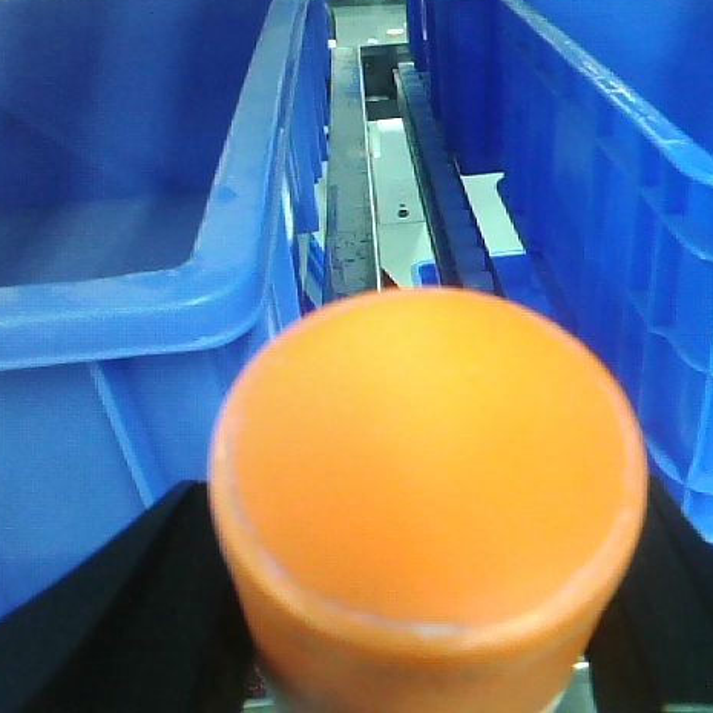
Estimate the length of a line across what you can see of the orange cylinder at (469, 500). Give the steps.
Physical span ≈ 4.5 cm
Opposite edges: (210, 500), (646, 500)
Span in the image = 646 - 210 = 436 px
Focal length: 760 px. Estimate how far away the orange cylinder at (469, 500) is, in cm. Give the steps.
Distance = focal length × physical span / span in the image = 760 × 4.5 / 436 = 7.8 cm
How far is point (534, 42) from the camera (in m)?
0.45
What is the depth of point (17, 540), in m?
0.24
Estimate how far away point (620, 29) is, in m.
0.58
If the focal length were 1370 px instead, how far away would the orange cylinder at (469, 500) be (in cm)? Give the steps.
Distance = focal length × physical span / span in the image = 1370 × 4.5 / 436 = 14.1 cm
